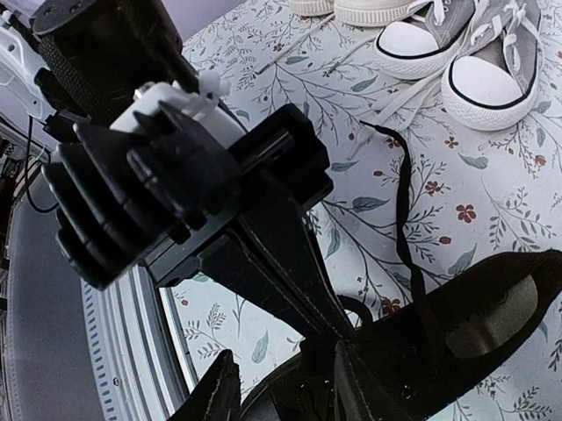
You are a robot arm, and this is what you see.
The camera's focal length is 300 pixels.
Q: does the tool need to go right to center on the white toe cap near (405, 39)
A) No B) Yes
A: B
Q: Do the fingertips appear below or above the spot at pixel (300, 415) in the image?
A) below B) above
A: B
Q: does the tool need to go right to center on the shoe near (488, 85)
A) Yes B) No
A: A
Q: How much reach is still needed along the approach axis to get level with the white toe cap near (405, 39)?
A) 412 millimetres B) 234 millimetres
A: B
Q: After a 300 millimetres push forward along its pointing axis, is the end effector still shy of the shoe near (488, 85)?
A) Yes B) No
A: B
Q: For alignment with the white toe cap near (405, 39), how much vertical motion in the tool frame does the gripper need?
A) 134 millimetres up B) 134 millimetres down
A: A
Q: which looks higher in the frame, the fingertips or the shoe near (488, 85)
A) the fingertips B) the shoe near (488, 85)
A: B
